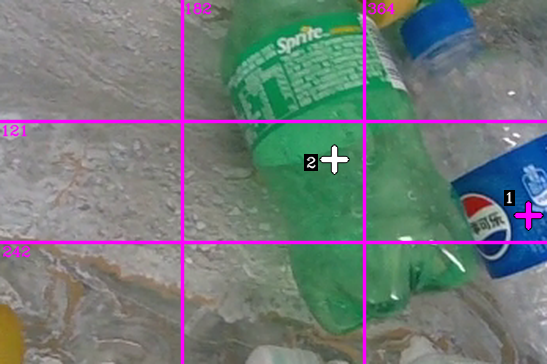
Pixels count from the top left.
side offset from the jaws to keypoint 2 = Right by 3 millimeters
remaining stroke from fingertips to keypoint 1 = 117 millimeters
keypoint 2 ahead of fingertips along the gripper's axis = 101 millimeters
